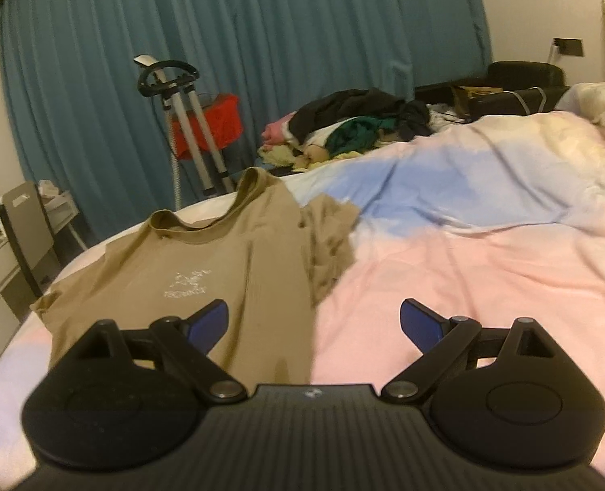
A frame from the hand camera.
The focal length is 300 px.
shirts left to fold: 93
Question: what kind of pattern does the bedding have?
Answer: soft, blurry pastel color patches

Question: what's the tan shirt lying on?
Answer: a bed with pastel bedding

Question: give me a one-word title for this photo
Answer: bedroom

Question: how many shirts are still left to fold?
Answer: there are 93 shirts left to fold.

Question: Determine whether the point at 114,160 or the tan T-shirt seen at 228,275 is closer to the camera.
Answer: the tan T-shirt seen at 228,275

